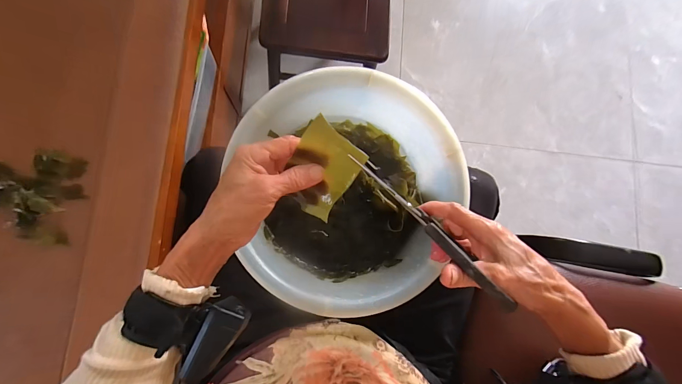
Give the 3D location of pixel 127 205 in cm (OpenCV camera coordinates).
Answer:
(-25.1, 1.6, 36.8)

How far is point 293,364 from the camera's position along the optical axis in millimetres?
370

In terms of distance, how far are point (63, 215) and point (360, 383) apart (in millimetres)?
384

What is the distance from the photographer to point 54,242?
1.143 ft

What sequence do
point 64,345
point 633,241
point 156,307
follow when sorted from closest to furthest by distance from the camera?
point 156,307
point 64,345
point 633,241

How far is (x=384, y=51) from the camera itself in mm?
683

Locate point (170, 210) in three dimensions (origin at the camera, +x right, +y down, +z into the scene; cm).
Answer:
(-21.1, 2.2, 38.7)

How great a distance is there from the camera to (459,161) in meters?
0.426

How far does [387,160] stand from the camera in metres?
0.514

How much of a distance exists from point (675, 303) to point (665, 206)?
738mm

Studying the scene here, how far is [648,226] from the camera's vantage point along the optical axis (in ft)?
3.477

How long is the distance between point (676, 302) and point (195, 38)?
82.5 centimetres

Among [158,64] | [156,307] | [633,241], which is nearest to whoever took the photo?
[156,307]

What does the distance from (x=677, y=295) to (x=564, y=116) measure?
671mm

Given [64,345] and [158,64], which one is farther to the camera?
[158,64]

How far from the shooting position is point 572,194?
40.07 inches

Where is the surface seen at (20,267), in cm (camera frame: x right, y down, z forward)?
(-35.5, 8.3, 34.7)

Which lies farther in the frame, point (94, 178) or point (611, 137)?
point (611, 137)

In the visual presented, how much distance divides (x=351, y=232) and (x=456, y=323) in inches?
7.80

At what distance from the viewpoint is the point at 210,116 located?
578 mm

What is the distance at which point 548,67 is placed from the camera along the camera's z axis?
1012 millimetres

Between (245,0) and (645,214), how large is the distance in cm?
140.5

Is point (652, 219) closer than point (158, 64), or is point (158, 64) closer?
point (158, 64)
